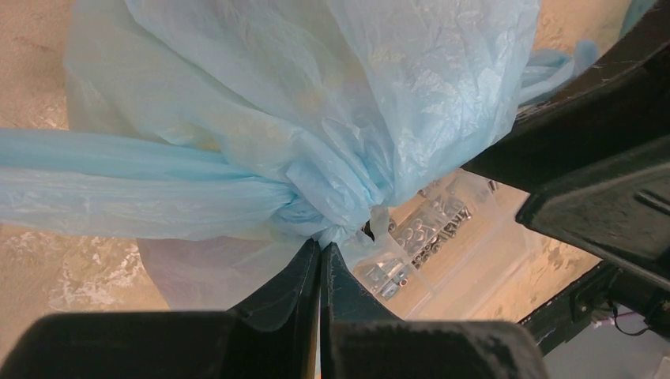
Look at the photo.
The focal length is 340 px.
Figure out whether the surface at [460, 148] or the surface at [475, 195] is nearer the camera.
the surface at [460, 148]
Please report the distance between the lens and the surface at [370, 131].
0.128m
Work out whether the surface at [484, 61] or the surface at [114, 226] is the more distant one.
the surface at [114, 226]
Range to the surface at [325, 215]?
0.139m
